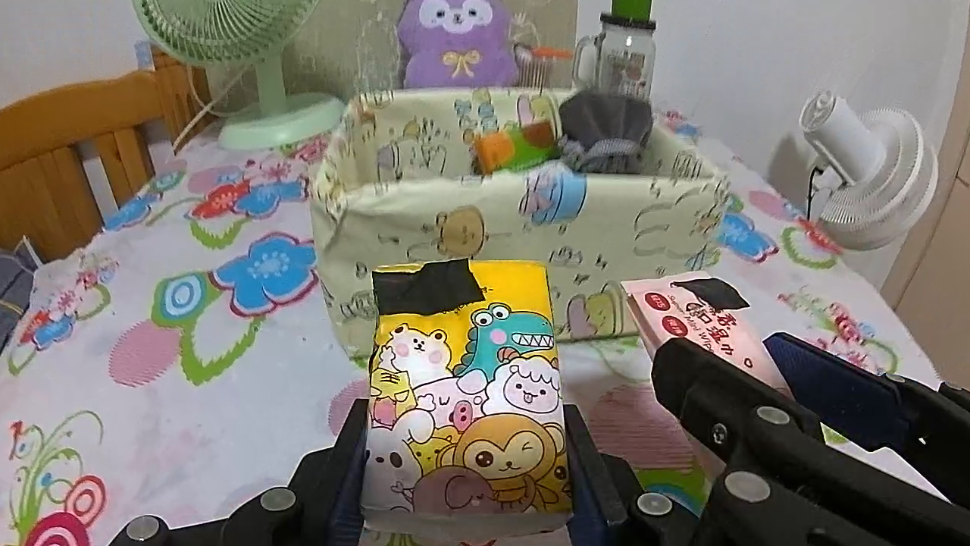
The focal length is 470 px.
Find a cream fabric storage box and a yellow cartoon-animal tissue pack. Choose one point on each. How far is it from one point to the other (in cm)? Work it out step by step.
Cream fabric storage box: pixel (518, 225), depth ≈ 19.6 cm
Yellow cartoon-animal tissue pack: pixel (467, 392), depth ≈ 11.0 cm
Gap across the image ≈ 5.7 cm
Depth gap = 19.6 − 11.0 = 8.6 cm
Total distance = √(gap across the image² + depth gap²) = √(5.7² + 8.6²) = 10.3 cm
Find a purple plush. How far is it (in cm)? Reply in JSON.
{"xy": [458, 28], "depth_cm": 50.6}
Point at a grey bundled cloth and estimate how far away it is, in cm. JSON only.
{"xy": [605, 130], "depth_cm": 25.0}
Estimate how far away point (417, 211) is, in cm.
18.5
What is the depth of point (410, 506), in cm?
9.3
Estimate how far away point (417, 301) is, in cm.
12.7
